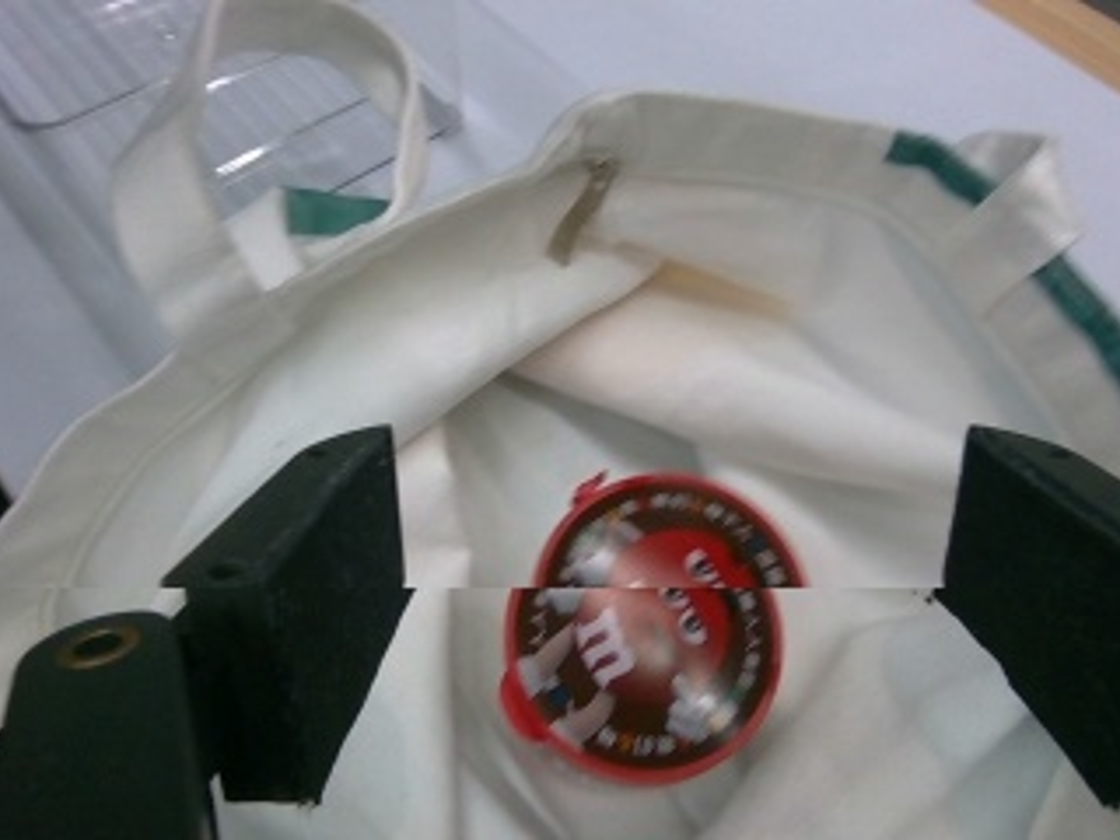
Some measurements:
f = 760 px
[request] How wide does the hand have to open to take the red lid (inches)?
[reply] about 2.3 inches
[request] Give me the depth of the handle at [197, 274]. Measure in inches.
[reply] about 6.8 inches
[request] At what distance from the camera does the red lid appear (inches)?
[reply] about 6.4 inches
